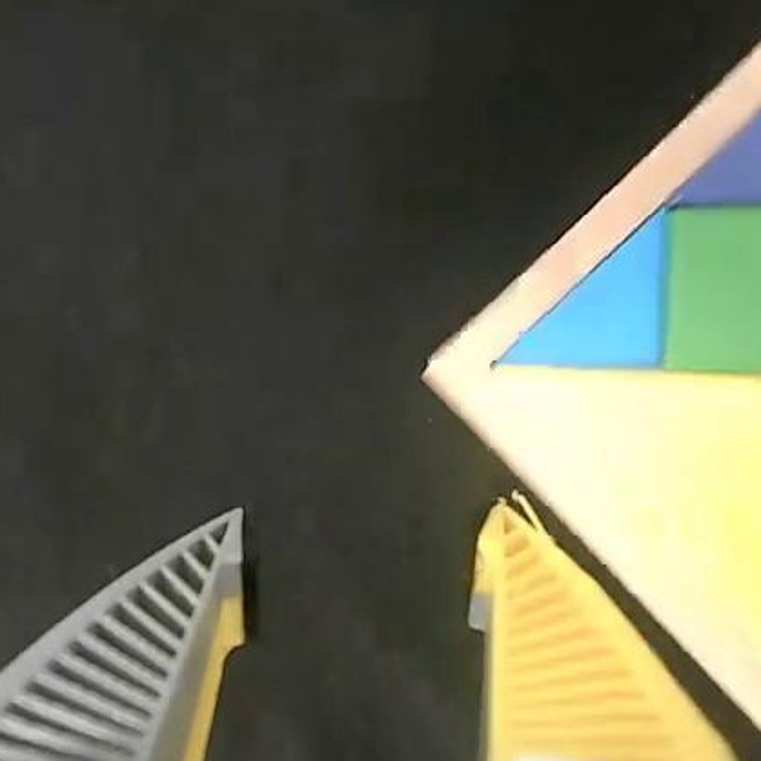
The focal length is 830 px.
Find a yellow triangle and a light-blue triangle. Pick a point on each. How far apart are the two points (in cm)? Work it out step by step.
Yellow triangle: pixel (689, 477), depth: about 17.5 cm
Light-blue triangle: pixel (608, 323), depth: about 17.8 cm
Offset across the image: about 3.6 cm
Depth offset = 17.8 - 17.5 = 0.3 cm
Straight-line distance = sqrt(offset across the image^2 + depth offset^2) = sqrt(3.6^2 + 0.3^2) = 3.6 cm
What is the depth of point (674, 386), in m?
0.17
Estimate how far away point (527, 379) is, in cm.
18.2
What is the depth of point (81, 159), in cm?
21.2
